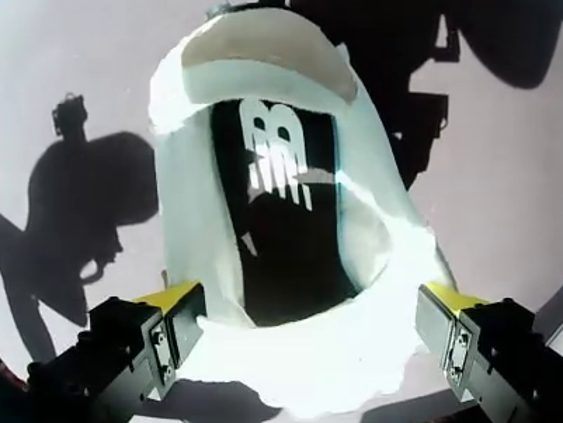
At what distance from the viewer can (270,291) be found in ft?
0.73

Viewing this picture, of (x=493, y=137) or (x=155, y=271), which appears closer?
(x=493, y=137)

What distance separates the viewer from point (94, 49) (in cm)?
15.8

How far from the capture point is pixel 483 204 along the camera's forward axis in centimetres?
18.8

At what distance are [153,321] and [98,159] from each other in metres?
0.16

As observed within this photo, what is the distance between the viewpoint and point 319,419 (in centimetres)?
31.3

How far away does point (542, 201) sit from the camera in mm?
184

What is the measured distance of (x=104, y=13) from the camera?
14.6cm

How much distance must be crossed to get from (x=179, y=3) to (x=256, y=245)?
17.2 cm

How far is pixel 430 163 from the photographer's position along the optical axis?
17.9 centimetres

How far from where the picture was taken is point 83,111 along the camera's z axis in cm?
17.6

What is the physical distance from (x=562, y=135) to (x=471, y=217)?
0.12 meters

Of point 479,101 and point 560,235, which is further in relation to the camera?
point 560,235

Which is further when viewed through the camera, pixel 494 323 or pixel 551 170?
pixel 551 170

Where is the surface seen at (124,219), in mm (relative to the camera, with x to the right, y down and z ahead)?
(-123, 9, 209)

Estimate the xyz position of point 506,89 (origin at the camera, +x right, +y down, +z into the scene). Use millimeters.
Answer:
(159, -84, 152)

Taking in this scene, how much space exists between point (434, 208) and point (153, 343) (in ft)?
0.63
